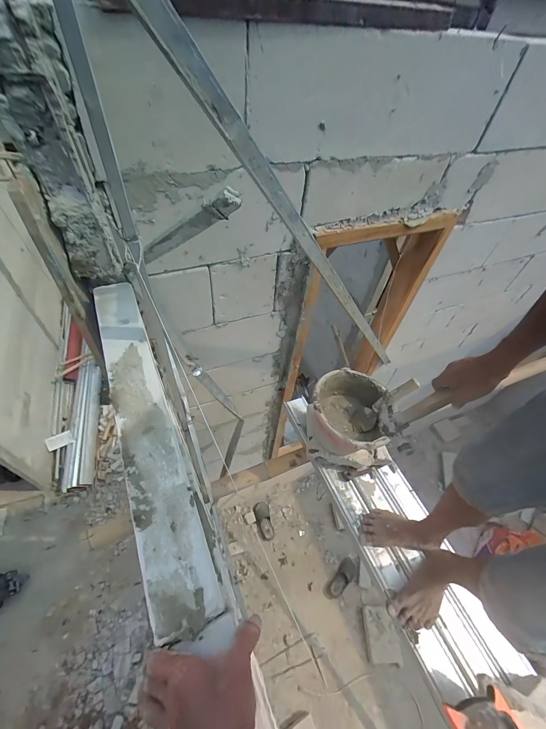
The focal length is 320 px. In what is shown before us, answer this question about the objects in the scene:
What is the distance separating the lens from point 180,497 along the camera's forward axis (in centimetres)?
41.2

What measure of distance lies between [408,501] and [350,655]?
1.881m

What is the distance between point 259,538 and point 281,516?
24.5 cm

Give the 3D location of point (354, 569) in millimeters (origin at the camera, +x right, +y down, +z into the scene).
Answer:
(615, 1548, 2406)

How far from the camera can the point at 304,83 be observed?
0.576 meters

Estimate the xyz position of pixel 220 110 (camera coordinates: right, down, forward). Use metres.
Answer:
(-0.066, -0.319, 0.401)

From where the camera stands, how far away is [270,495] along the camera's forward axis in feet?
8.861

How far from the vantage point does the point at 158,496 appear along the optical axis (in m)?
0.408

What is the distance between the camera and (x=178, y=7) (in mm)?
413

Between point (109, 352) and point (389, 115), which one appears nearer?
point (109, 352)

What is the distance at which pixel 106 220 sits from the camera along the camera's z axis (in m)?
0.585

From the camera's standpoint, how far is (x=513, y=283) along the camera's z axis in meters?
1.500

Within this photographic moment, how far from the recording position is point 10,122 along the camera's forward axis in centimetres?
44.1

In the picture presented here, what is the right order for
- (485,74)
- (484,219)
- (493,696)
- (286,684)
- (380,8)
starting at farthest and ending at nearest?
1. (286,684)
2. (484,219)
3. (485,74)
4. (493,696)
5. (380,8)

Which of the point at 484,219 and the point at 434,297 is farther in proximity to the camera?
the point at 434,297

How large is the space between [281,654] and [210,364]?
2.194 meters

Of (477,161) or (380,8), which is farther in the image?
(477,161)

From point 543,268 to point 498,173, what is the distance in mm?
866

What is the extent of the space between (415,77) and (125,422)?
83.2 cm

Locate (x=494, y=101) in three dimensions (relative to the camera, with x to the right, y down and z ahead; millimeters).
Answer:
(512, -608, 735)

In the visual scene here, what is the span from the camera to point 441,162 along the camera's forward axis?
803mm

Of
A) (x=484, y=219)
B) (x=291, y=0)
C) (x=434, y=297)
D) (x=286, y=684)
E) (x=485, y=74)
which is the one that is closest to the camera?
(x=291, y=0)

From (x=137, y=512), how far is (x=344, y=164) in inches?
30.35
